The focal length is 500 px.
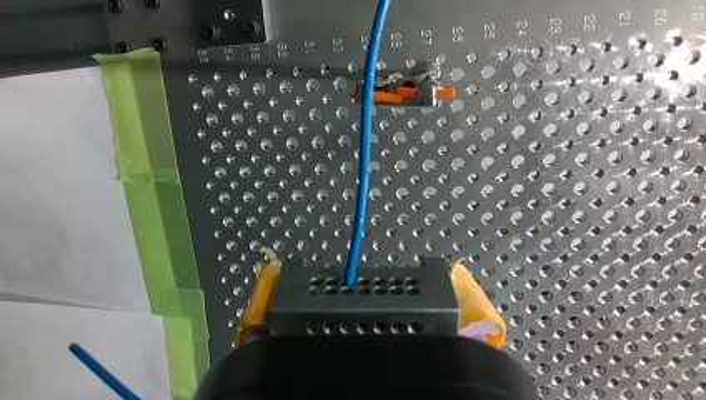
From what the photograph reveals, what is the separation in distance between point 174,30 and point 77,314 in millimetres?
270

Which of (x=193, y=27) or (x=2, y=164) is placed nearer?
(x=193, y=27)

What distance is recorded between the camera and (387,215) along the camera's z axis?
1.215 feet

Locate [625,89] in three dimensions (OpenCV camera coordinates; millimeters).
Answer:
(170, -79, 317)

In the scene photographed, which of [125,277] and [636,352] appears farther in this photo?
[125,277]

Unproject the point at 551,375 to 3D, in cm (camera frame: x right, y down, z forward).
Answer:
(15.0, 12.3, 38.4)

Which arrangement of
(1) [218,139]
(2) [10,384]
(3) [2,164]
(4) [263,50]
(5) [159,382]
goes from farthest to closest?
(2) [10,384]
(5) [159,382]
(3) [2,164]
(1) [218,139]
(4) [263,50]

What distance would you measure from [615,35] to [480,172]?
11.5 cm

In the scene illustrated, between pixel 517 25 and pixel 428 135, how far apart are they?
8.8 cm

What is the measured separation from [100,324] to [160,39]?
0.258 metres

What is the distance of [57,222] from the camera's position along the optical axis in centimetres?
42.9

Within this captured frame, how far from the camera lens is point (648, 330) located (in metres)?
0.360

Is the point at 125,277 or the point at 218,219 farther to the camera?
the point at 125,277

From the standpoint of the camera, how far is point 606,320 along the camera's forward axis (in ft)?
1.204

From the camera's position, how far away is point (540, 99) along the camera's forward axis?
328mm

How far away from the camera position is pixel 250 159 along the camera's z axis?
1.240 ft

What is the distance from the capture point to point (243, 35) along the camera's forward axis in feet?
1.137

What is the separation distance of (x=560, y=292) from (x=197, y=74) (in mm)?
307

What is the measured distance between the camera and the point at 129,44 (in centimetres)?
36.9

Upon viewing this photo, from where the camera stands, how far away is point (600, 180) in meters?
0.335

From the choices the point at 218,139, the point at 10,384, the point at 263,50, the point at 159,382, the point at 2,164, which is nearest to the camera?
the point at 263,50

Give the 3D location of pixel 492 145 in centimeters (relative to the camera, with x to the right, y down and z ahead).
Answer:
(9.3, -4.6, 34.2)

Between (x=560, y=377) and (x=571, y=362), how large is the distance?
0.052 ft
